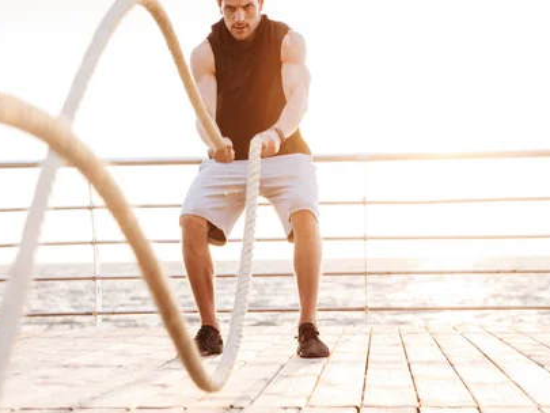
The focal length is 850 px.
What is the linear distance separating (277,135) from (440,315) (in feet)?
50.6

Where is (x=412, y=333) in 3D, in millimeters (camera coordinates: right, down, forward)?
(573, 530, 3587)

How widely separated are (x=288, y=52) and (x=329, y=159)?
123cm

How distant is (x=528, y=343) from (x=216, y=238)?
1.22 meters

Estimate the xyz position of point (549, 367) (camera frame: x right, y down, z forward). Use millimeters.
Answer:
(785, 460, 2466)

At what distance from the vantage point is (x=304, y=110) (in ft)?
9.44

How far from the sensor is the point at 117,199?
3.72 feet

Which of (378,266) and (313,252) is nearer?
(313,252)

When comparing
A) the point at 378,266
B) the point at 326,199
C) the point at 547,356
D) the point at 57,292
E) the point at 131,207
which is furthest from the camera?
the point at 378,266

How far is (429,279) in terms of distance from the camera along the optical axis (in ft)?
91.8

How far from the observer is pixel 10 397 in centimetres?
206

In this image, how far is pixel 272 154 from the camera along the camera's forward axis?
2688mm

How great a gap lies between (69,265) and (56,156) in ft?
140

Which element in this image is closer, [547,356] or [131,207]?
[131,207]

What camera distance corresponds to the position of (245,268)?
7.89 feet

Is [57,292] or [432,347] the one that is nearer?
[432,347]

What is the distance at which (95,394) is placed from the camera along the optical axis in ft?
6.76

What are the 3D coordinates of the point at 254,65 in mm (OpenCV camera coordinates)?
(-70, -485, 2929)

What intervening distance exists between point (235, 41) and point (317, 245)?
76 centimetres

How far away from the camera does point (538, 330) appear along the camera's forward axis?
3639mm

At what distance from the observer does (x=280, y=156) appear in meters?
2.90

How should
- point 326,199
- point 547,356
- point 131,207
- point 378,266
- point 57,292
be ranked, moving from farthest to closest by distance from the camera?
point 378,266 > point 57,292 > point 326,199 > point 547,356 > point 131,207

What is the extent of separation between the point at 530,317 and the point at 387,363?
45.6ft
